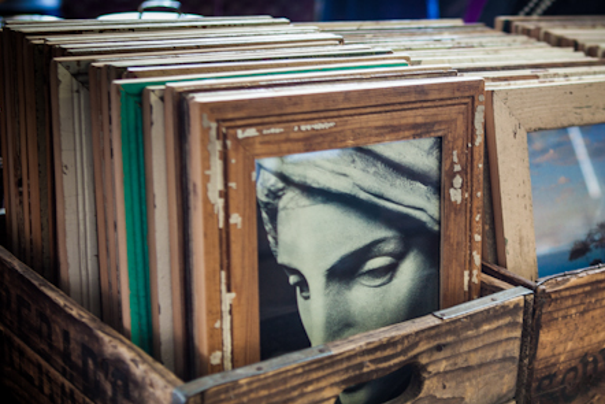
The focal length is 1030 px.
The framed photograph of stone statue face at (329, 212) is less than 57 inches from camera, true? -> Yes
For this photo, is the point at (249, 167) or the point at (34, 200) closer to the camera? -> That's the point at (249, 167).
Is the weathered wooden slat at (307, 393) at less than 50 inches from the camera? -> Yes
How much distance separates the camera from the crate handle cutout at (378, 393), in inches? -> Maybe 39.4 inches.
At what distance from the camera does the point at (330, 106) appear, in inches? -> Close to 35.7 inches.
